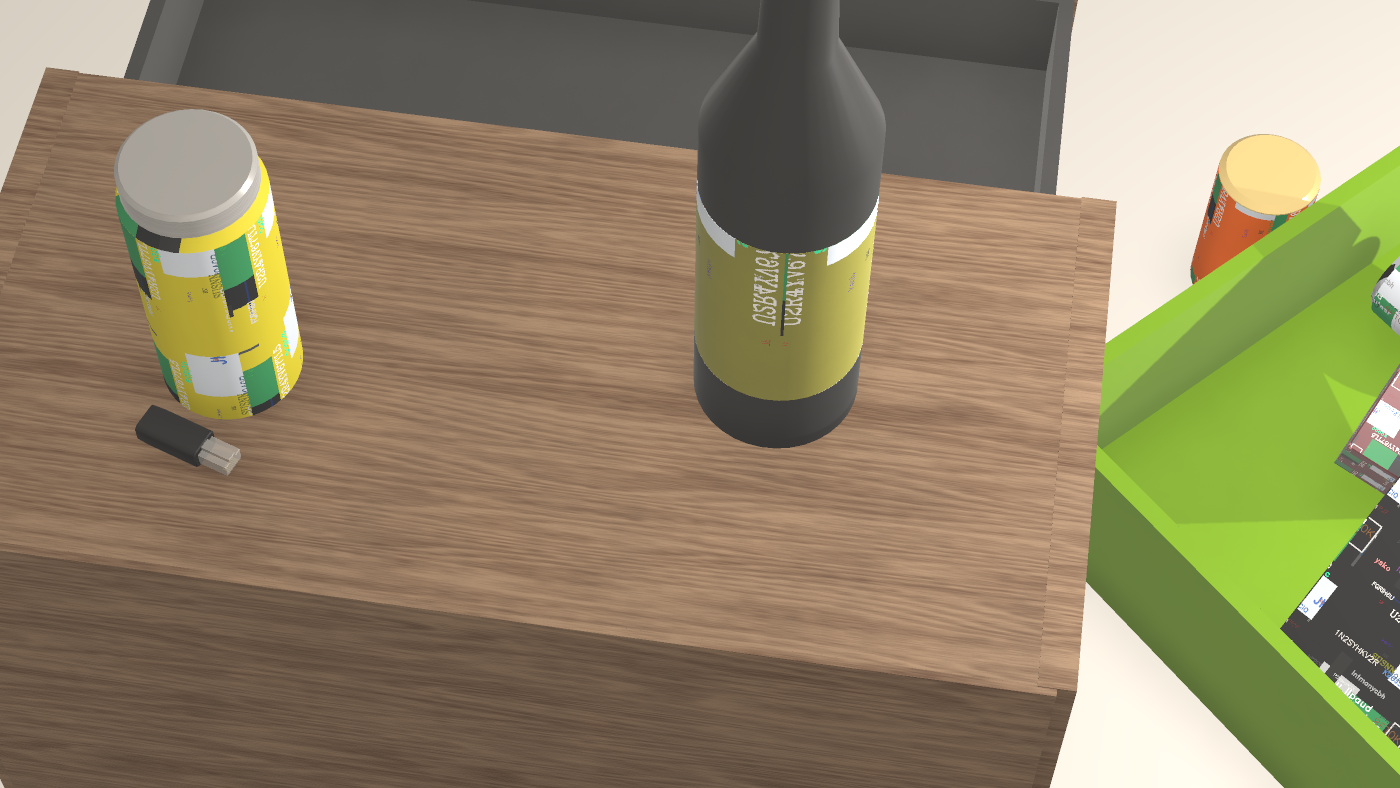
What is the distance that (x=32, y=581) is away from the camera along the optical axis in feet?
3.98

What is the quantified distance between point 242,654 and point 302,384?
127 millimetres

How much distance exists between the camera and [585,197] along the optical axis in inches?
51.30

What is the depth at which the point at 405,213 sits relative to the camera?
1297mm

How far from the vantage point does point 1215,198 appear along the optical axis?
5.799 feet

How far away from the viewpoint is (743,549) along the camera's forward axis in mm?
1198

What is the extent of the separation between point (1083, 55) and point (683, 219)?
74.1 centimetres

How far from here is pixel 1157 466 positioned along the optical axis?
176.7 cm

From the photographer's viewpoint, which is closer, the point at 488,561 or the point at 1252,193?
the point at 488,561

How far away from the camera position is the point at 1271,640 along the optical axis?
5.136 ft

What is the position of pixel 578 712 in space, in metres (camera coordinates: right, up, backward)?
(-0.056, -0.146, -1.242)

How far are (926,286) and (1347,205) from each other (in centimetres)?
56.8

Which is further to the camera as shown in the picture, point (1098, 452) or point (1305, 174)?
point (1305, 174)

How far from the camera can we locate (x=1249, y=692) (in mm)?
1617

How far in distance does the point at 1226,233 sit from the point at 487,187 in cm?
64.6

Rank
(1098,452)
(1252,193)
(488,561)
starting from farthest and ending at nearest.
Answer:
(1252,193) > (1098,452) > (488,561)

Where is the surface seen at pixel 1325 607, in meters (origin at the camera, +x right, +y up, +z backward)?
(0.383, -0.131, -1.656)
